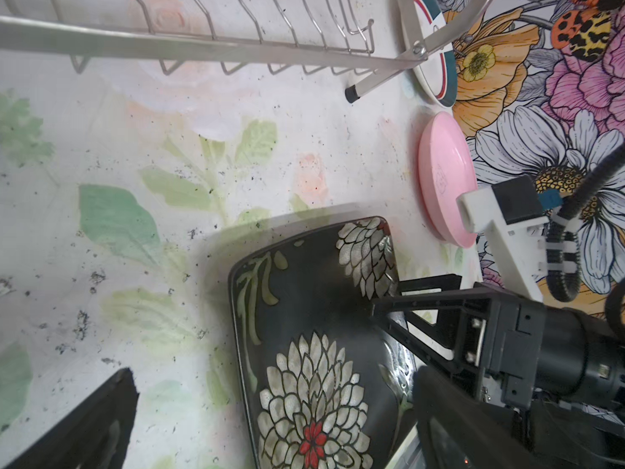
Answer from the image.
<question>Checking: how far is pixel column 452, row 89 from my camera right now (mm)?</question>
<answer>537 mm, roughly.</answer>
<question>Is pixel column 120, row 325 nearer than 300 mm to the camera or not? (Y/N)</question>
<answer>Y</answer>
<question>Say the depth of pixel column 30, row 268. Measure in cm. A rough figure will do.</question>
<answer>11 cm from the camera.</answer>
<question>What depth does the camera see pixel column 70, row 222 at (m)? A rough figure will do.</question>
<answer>It's roughly 0.13 m from the lens.</answer>
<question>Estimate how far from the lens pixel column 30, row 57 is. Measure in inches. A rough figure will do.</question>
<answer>Close to 5 in.</answer>
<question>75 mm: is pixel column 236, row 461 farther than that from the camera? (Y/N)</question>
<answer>Y</answer>
